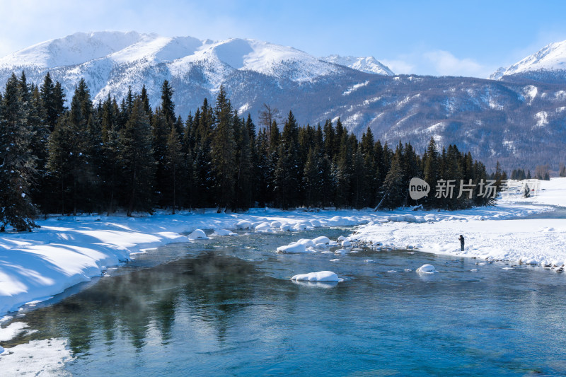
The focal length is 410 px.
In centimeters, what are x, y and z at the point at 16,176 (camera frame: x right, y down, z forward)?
(-2093, -94, 3238)

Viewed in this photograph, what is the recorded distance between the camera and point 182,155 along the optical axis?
61281 mm

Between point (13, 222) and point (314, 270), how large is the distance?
25018mm

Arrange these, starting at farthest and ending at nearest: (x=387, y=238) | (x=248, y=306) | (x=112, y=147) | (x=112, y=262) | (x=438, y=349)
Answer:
(x=112, y=147) → (x=387, y=238) → (x=112, y=262) → (x=248, y=306) → (x=438, y=349)

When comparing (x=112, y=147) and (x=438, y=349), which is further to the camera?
(x=112, y=147)

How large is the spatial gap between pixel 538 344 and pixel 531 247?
21.3 meters

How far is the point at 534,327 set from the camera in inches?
593

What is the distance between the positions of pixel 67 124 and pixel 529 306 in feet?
167

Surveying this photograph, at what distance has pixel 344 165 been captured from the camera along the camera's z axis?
79.9m

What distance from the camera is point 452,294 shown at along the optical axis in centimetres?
1978

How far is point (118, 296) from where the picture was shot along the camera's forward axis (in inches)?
751

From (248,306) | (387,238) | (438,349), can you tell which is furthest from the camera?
(387,238)

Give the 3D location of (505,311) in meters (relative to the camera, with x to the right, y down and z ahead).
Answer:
(9.20, 5.09, 17.03)

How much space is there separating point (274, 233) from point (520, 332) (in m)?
34.5

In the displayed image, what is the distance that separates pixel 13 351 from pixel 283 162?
61.3 m

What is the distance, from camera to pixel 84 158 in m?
49.6

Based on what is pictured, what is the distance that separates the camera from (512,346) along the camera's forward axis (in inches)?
527

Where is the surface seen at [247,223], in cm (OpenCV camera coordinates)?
(-459, 464, 5400)

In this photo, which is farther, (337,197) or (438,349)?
(337,197)

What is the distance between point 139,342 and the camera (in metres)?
13.5

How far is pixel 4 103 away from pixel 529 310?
4302cm

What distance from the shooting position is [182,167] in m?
61.4

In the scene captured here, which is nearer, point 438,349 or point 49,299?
point 438,349
